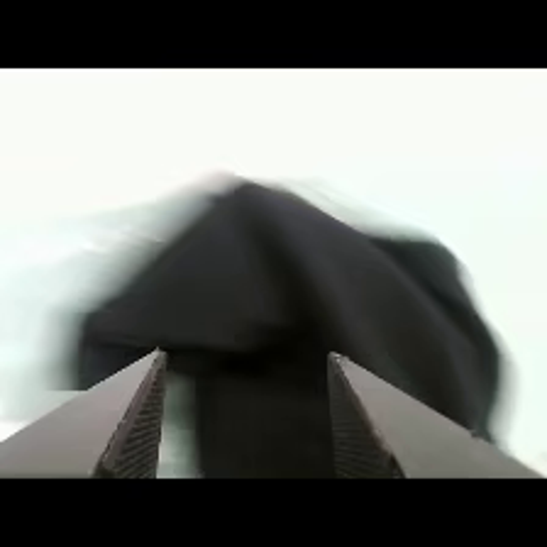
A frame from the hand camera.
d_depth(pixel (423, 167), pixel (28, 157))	0.133 m.
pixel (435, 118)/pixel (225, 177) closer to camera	Pixel (225, 177).
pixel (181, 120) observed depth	0.342 m.
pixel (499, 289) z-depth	0.481 m.
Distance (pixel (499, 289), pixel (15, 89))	0.384 m.
